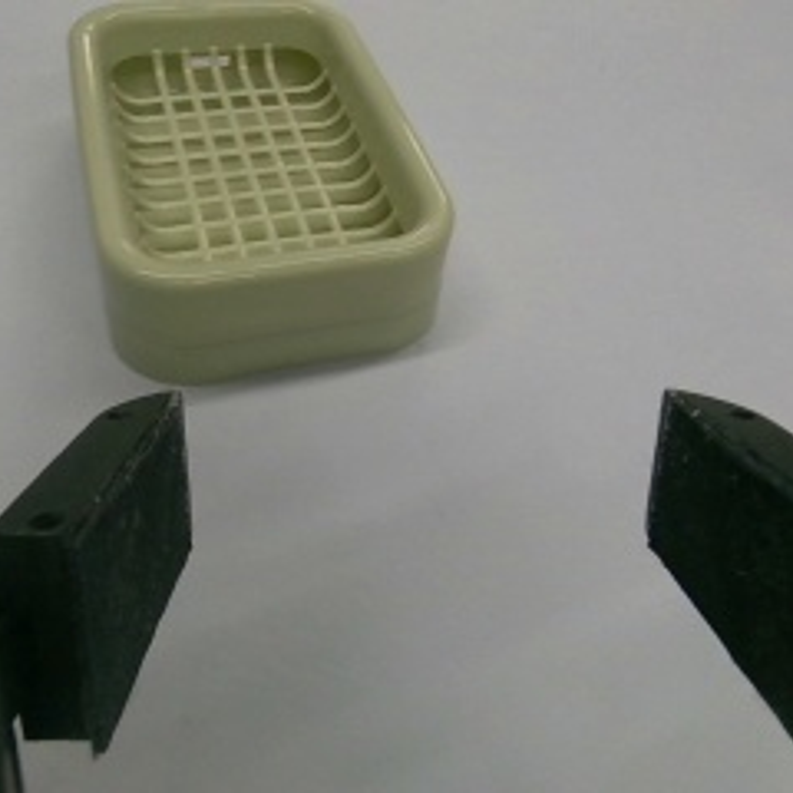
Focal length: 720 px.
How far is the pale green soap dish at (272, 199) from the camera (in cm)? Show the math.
Physical size ≈ 8.3 cm
Edge pixels: (94, 204), (420, 150)
Size in pixels = √((420 - 94)² + (204 - 150)²) = 330 px
Distance from the camera = focal length · physical size / size in pixels = 720 · 8.3 / 330 = 18.1 cm
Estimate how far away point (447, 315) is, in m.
0.198
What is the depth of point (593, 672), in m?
0.144
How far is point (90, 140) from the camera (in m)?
0.177
